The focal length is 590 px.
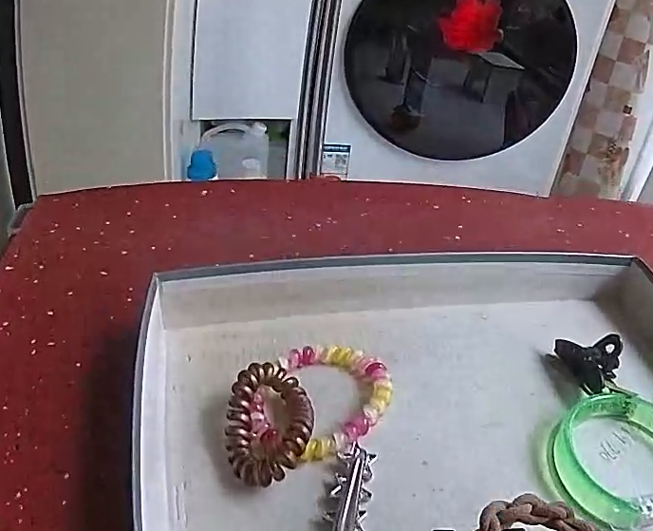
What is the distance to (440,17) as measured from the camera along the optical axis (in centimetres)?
111.3

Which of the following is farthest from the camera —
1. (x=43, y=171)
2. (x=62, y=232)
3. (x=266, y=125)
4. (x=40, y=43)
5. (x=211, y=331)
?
(x=266, y=125)

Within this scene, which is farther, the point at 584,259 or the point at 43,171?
the point at 43,171

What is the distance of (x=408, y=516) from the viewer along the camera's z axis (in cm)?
21.5

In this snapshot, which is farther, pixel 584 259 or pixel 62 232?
pixel 62 232

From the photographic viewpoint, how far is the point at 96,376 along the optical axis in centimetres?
28.3

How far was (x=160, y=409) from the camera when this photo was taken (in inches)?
9.95

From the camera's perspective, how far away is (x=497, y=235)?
0.412 m

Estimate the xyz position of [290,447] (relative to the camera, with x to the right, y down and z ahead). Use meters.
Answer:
(-0.015, 0.070, 0.222)

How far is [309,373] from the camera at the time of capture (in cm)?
28.1

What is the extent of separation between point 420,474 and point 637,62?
134.0 cm

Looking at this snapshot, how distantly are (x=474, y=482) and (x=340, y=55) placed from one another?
106.0 cm

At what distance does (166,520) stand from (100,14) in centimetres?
82.0

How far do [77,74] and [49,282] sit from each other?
0.641m

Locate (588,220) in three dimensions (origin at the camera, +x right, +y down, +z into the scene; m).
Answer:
(0.211, -0.043, 0.446)

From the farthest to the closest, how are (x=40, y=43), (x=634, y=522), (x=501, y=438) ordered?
(x=40, y=43)
(x=501, y=438)
(x=634, y=522)

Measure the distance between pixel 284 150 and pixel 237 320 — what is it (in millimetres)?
1030

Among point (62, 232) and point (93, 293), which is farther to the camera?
point (62, 232)

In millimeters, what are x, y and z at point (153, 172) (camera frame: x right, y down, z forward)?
(-300, -167, 972)

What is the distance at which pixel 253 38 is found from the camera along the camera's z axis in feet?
3.795

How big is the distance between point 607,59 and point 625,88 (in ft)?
0.312

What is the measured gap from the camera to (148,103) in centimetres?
89.8

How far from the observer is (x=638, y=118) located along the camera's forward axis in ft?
4.295
